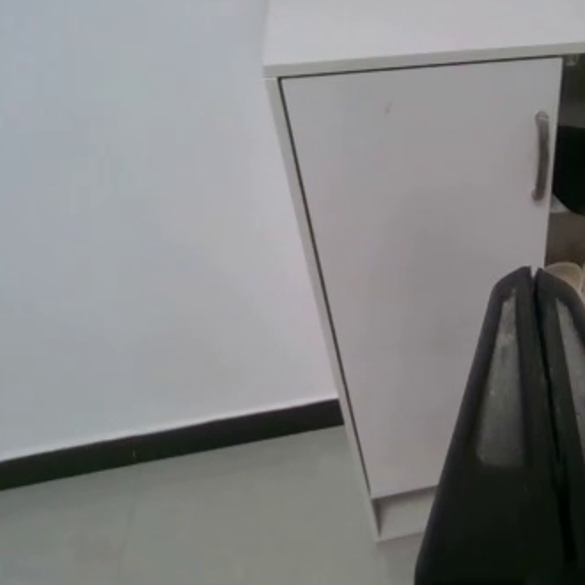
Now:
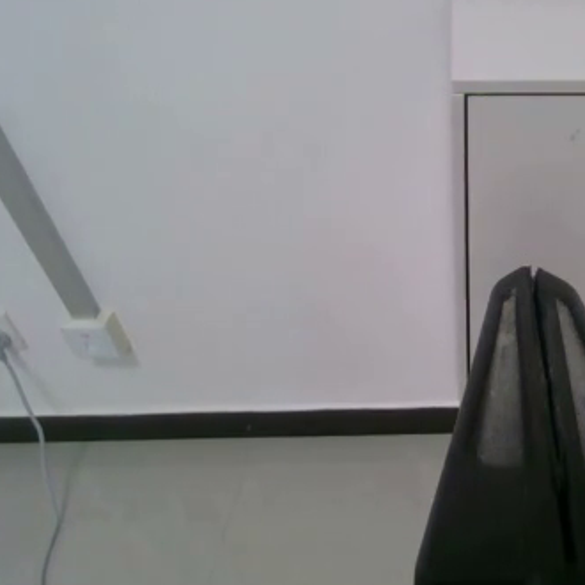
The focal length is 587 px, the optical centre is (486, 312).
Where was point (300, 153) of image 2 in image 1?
[140, 160]
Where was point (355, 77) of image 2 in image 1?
[185, 78]
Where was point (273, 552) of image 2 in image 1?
[177, 571]
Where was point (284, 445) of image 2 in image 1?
[176, 466]
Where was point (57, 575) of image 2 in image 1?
out of view
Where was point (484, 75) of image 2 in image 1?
[291, 58]
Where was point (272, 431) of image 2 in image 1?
[160, 453]
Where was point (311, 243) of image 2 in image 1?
[168, 252]
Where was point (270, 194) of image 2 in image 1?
[114, 205]
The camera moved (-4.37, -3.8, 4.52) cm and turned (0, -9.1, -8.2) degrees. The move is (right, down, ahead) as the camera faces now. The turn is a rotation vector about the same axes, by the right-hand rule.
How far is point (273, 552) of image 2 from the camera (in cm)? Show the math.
In image 1: (177, 571)
Lens distortion: small
With the camera's turn undone = (177, 571) rotated by (0, 9.1, 8.2) degrees = (257, 516)
Shift in y = 516 - 552 = -36 px
Pixels from centre = 516 - 312 = 204 px
Depth = (focal length · move down - pixels from centre · move ahead) / shift = (587 · (-3.8) - 204 · 4.52) / (-36) = (-2230.6 - 922.08) / (-36) = -3152.68 / (-36) = 87.6 cm
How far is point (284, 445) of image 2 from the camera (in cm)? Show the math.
In image 1: (176, 466)
Lens distortion: small
With the camera's turn undone = (176, 466) rotated by (0, 9.1, 8.2) degrees = (270, 419)
Shift in y = 419 - 445 = -26 px
Pixels from centre = 419 - 312 = 107 px
Depth = (focal length · move down - pixels from centre · move ahead) / shift = (587 · (-3.8) - 107 · 4.52) / (-26) = (-2230.6 - 483.64) / (-26) = -2714.24 / (-26) = 104.4 cm
